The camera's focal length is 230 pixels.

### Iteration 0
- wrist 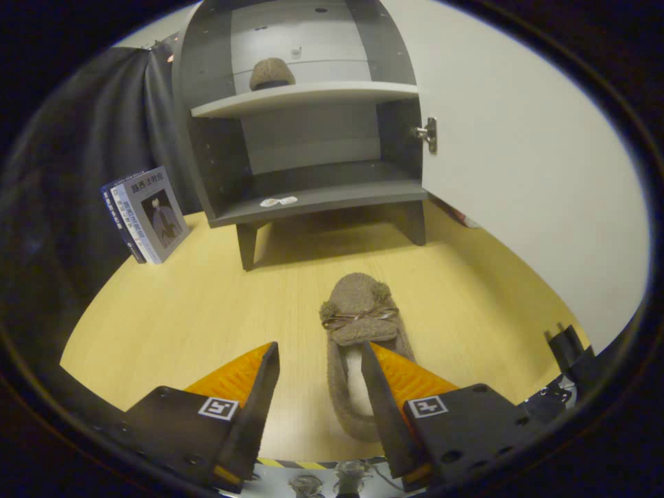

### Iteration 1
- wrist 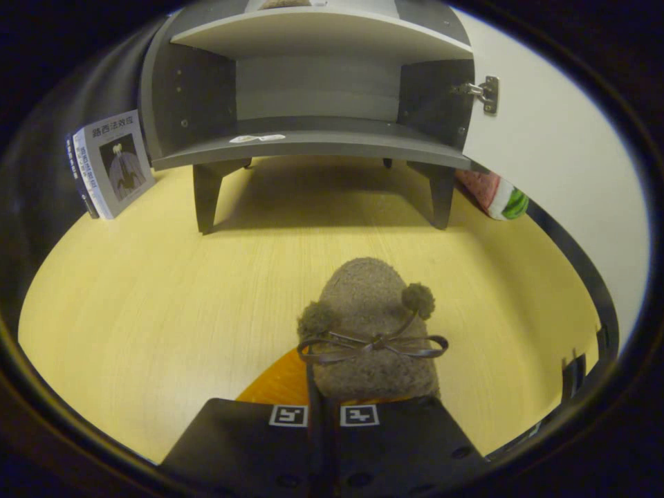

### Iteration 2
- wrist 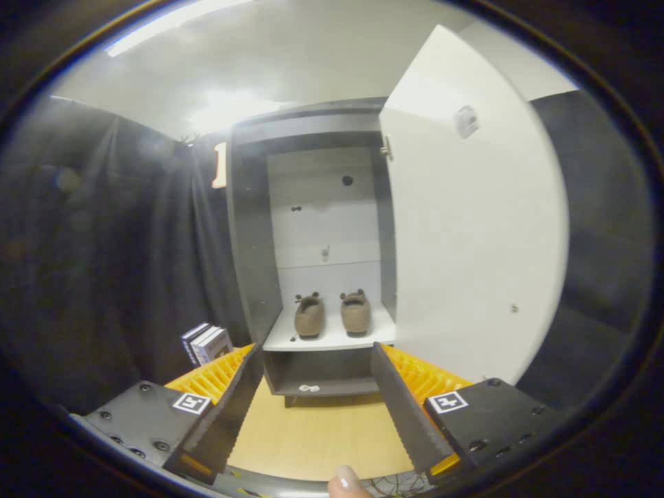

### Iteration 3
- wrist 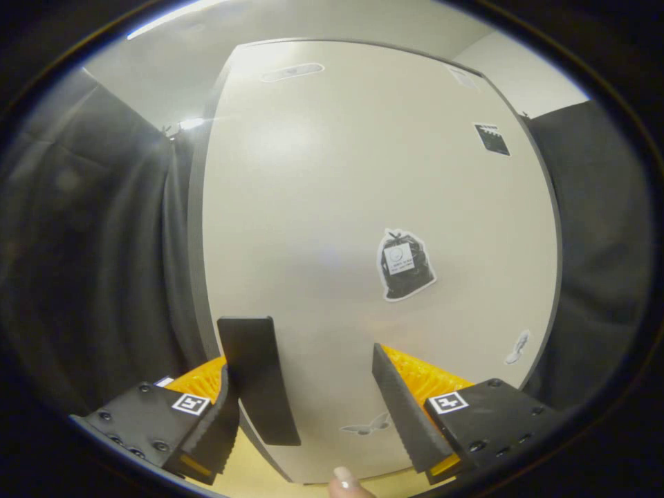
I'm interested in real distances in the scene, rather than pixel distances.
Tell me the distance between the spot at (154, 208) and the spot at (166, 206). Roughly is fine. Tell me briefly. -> I'd say 5 cm.
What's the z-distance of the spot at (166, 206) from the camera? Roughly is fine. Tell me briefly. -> Its depth is about 68 cm.
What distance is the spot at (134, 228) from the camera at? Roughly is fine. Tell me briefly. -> 54 cm or so.
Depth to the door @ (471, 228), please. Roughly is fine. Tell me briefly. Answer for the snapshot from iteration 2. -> Roughly 22 cm from the viewpoint.
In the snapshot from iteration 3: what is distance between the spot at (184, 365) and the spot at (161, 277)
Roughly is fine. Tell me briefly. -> I get 39 cm.
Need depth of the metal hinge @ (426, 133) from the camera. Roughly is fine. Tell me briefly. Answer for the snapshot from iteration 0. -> It's 27 cm away.
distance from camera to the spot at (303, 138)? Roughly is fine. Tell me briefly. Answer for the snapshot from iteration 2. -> Somewhere near 51 cm.
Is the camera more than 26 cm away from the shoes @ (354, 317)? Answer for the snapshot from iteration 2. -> Yes
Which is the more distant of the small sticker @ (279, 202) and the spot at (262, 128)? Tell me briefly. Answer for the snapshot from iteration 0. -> Farther: the spot at (262, 128)
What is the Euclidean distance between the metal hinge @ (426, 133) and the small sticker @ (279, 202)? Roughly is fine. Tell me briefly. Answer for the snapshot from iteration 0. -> 26 cm
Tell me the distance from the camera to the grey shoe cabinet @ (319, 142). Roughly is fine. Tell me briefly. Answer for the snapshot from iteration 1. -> Its depth is about 19 cm.
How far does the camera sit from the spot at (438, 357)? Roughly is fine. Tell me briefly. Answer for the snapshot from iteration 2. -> That's 29 cm.
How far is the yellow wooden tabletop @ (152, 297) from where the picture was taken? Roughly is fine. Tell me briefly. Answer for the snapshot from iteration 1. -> 18 cm or so.
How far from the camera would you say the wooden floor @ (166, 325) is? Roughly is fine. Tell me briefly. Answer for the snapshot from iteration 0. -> I'd say 28 cm.
